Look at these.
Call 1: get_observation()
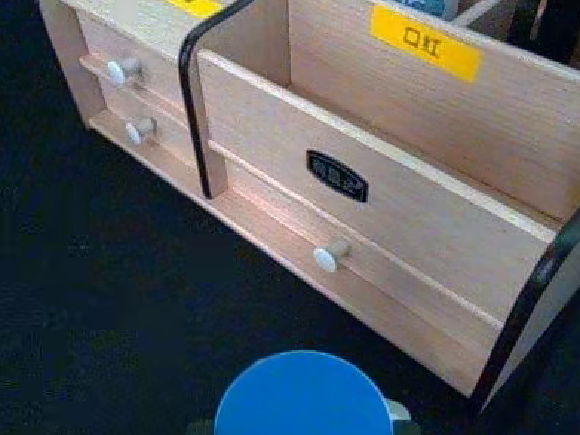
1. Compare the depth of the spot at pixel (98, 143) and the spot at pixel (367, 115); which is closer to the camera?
The spot at pixel (367, 115).
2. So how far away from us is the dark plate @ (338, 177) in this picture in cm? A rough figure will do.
Approx. 22 centimeters.
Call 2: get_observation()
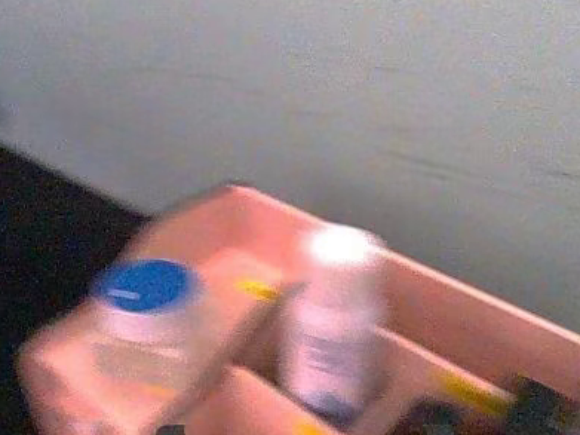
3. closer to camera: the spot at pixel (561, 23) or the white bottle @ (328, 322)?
The white bottle @ (328, 322).
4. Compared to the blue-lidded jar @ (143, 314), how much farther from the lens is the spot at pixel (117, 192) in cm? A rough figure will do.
Approx. 40 centimeters.
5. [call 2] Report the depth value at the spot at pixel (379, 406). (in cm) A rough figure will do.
Approx. 33 centimeters.
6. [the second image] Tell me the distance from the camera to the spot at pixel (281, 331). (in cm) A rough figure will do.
Approx. 34 centimeters.
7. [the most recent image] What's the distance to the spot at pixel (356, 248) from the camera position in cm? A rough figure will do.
Approx. 26 centimeters.
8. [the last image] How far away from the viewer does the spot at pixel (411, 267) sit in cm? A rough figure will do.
Approx. 35 centimeters.
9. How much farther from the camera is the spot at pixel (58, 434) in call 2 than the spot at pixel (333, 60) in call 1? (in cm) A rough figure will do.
10 centimeters.
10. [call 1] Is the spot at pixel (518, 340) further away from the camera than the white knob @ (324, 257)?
No.
